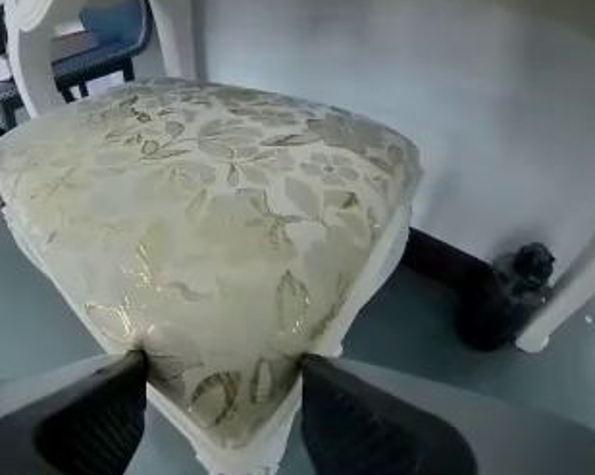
Q: Next: the spot at pixel 439,52 or the spot at pixel 278,366, which is closer to the camera?
(A) the spot at pixel 278,366 (B) the spot at pixel 439,52
A: (A)
Q: Let me know the depth of the spot at pixel 76,33.
(A) 479 millimetres (B) 280 millimetres
A: (A)
Q: Let me check the distance from the spot at pixel 129,449 to the spot at pixel 426,400.
(A) 47 millimetres (B) 69 millimetres (C) 32 millimetres (D) 101 millimetres
A: (D)
Q: For my depth test, please say which of the spot at pixel 426,400 and the spot at pixel 214,391 is the farther object.
(A) the spot at pixel 214,391 (B) the spot at pixel 426,400
A: (A)
Q: How far into the scene is the spot at pixel 129,449, counting from the camera?
(A) 43 millimetres (B) 22 millimetres (C) 163 millimetres (D) 84 millimetres
A: (D)
